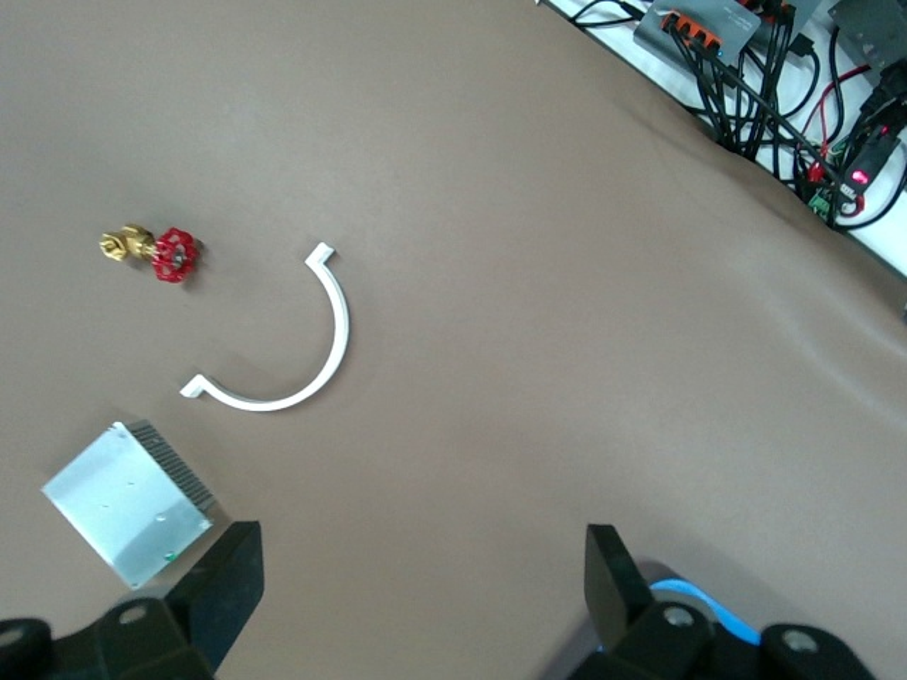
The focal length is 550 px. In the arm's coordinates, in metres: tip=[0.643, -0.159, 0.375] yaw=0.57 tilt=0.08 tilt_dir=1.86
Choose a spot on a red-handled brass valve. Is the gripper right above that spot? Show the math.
Red-handled brass valve: pixel (172, 254)
Going straight down, the gripper lands at: (439, 406)
Error right in the picture: about -0.240 m
Error up in the picture: about 0.149 m
Picture right, in the arm's axes = (cos(yaw), sin(yaw)) = (cos(0.57), sin(0.57)) = (0.842, 0.540)
Picture up, in the arm's axes = (-sin(yaw), cos(yaw)) = (-0.540, 0.842)
Move = error right * picture right + error up * picture up = -0.240 * (0.842, 0.540) + 0.149 * (-0.540, 0.842) = (-0.283, -0.004) m
Goal = tip + move = (0.643, -0.159) + (-0.283, -0.004) = (0.360, -0.163) m
Distance to move = sqrt((-0.283)^2 + (-0.004)^2) = 0.283 m
Lined up (within 0.02 m)? 0.283 >= 0.02, so no
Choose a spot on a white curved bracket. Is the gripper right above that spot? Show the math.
White curved bracket: pixel (200, 383)
Going straight down, the gripper lands at: (439, 406)
Error right in the picture: about -0.226 m
Error up in the picture: about 0.029 m
Picture right, in the arm's axes = (cos(yaw), sin(yaw)) = (cos(0.57), sin(0.57)) = (0.842, 0.540)
Picture up, in the arm's axes = (-sin(yaw), cos(yaw)) = (-0.540, 0.842)
Move = error right * picture right + error up * picture up = -0.226 * (0.842, 0.540) + 0.029 * (-0.540, 0.842) = (-0.206, -0.098) m
Goal = tip + move = (0.643, -0.159) + (-0.206, -0.098) = (0.437, -0.257) m
Distance to move = sqrt((-0.206)^2 + (-0.098)^2) = 0.228 m
Lined up (within 0.02 m)? 0.228 >= 0.02, so no
